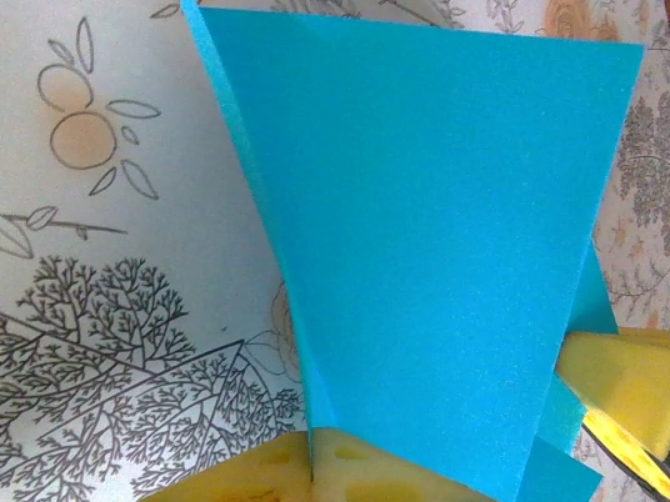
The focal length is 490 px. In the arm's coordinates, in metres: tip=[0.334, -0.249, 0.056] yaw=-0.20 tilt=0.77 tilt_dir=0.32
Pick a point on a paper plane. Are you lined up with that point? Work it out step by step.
Paper plane: pixel (438, 215)
Spot straight below the gripper: (215, 402)
Error right in the picture ≈ 0.042 m
Error up in the picture ≈ 0.046 m
Picture right, in the arm's axes = (cos(yaw), sin(yaw)) = (cos(-0.20), sin(-0.20)) = (0.980, -0.199)
Picture up, in the arm's axes = (-sin(yaw), cos(yaw)) = (0.199, 0.980)
Move = error right × picture right + error up × picture up = 0.042 × (0.980, -0.199) + 0.046 × (0.199, 0.980) = (0.050, 0.037) m
Target = tip + move = (0.334, -0.249) + (0.050, 0.037) = (0.384, -0.212) m
Distance to move = √(0.050² + 0.037²) = 0.062 m
Lined up (within 0.02 m)? 0.062 ≥ 0.02, so no
